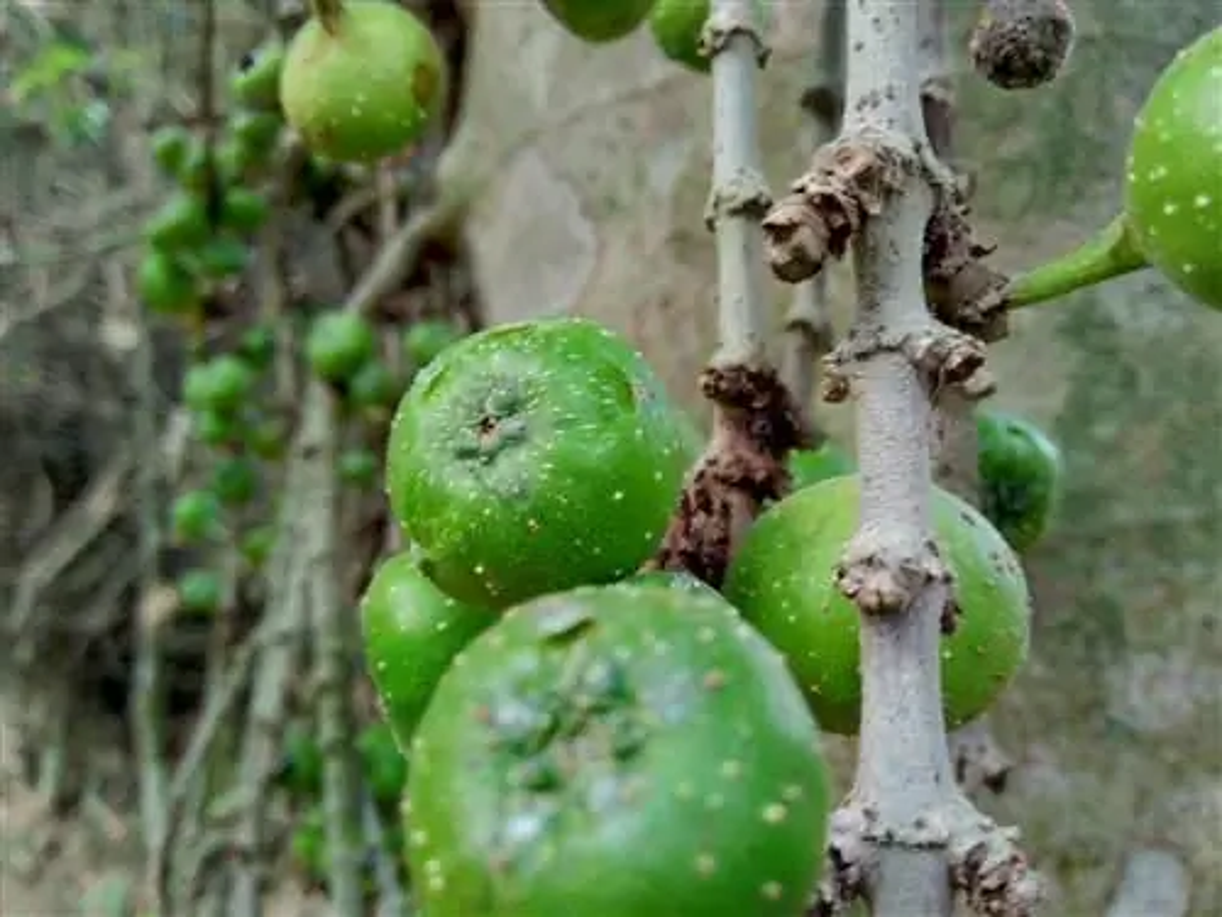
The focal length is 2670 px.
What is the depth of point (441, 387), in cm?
29.3
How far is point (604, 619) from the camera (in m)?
0.236
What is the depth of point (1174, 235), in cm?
28.9
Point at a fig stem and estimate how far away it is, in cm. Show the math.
Pixel: (1081, 267)
Endpoints: (1005, 299), (1135, 240)
Size in the image = √((1135 - 1005)² + (299 - 240)²) = 143 px
Actual size ≈ 1.7 cm
Distance from the camera = focal length · actual size / size in the image = 2670 · 1.7 / 143 = 31.7 cm
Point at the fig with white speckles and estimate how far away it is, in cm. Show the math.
Pixel: (834, 622)
Endpoints: (731, 568), (1027, 634)
Size in the image = √((1027 - 731)² + (634 - 568)²) = 303 px
Actual size ≈ 3.4 cm
Distance from the camera = focal length · actual size / size in the image = 2670 · 3.4 / 303 = 30.0 cm
